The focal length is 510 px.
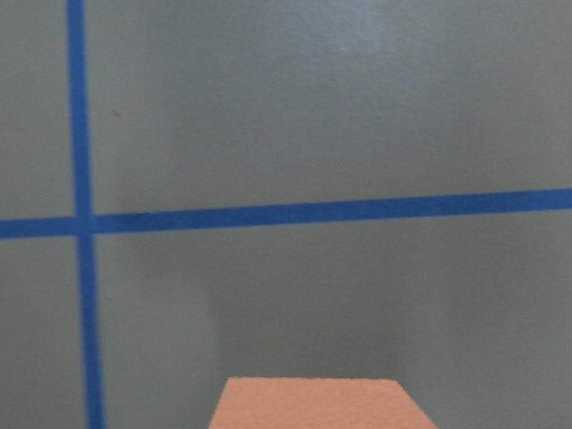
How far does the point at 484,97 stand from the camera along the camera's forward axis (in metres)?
0.256

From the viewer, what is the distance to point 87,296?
0.263 metres

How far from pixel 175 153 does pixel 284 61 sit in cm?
7.4

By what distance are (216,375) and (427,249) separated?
0.124 metres

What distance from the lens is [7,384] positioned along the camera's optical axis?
0.863 ft

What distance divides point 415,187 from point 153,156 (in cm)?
13.6

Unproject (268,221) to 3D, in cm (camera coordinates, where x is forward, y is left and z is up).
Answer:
(25.9, 0.9, -0.4)

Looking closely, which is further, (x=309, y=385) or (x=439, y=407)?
(x=439, y=407)

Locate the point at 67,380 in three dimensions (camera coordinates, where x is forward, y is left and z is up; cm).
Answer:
(26.1, 11.4, -8.6)

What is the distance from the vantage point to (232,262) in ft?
0.850

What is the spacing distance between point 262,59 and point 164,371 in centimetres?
16.8

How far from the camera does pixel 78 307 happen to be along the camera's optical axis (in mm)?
263

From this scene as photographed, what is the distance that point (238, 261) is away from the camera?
25.9 cm

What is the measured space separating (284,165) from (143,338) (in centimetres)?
11.5

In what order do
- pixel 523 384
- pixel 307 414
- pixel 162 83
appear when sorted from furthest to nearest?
pixel 162 83, pixel 523 384, pixel 307 414

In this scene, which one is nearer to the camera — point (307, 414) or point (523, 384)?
point (307, 414)

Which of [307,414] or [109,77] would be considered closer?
[307,414]

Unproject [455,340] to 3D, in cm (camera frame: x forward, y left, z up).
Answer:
(24.9, -8.3, -6.2)

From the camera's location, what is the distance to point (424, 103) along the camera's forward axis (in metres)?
0.257

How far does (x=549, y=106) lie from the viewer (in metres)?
0.253

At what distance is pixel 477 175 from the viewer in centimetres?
25.3

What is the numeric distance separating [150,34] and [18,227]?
4.90 inches

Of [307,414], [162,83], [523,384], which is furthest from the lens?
[162,83]
